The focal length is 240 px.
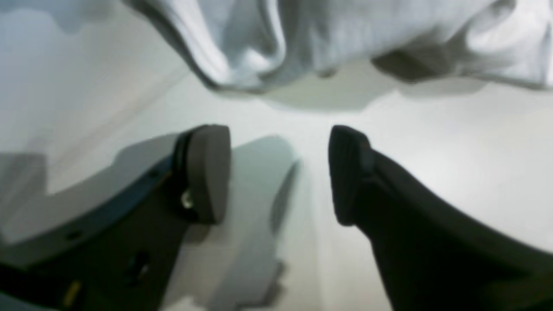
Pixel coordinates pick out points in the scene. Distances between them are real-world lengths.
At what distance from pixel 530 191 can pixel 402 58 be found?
10.4 cm

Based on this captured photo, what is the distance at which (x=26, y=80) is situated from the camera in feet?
0.368

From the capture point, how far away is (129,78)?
11.7cm

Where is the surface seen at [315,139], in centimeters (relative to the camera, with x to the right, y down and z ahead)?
(2.0, -0.8, 12.4)

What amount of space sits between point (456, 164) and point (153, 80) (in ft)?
0.541

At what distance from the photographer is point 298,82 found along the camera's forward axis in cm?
12.6

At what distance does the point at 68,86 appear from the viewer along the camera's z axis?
114 mm

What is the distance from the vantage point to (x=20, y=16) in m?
0.115

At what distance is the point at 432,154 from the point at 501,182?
1.71 inches

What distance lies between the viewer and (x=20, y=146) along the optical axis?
10.9cm

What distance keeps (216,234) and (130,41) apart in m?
0.106

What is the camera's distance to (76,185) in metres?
0.110

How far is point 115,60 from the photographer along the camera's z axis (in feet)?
0.386

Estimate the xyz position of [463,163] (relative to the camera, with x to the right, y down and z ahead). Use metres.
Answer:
(0.102, 0.004, 0.128)

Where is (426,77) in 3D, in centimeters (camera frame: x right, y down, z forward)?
(8.4, -4.4, 13.3)

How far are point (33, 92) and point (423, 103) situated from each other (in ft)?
0.652

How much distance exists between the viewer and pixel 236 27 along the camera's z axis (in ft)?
0.414

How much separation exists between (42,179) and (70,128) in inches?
1.04
